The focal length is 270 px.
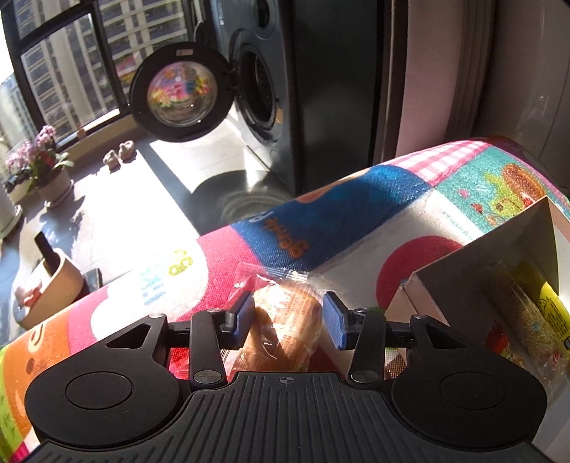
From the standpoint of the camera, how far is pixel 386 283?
0.638 ft

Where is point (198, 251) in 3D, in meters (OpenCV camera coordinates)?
(-0.078, 0.015, 0.226)

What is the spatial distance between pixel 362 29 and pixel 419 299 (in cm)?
50.0

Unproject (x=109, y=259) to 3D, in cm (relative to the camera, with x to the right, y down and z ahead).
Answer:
(-77.1, 10.9, 97.0)

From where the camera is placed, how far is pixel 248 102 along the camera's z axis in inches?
43.55

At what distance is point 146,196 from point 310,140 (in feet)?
2.92

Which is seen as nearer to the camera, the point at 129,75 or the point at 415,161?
the point at 415,161

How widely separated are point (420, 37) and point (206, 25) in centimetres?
151.3

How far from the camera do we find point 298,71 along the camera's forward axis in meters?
0.66

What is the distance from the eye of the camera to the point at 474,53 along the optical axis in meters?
0.33

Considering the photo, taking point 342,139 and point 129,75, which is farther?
point 129,75

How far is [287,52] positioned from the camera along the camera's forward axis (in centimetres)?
62.8

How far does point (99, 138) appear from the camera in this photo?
1.51 m

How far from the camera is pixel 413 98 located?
402mm

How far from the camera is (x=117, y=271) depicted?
36.59 inches

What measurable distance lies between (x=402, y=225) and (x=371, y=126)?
37.9 centimetres

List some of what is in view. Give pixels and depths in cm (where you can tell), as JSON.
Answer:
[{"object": "colourful cartoon play mat", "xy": [320, 221], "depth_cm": 23.5}, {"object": "white cardboard box", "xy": [463, 271]}]
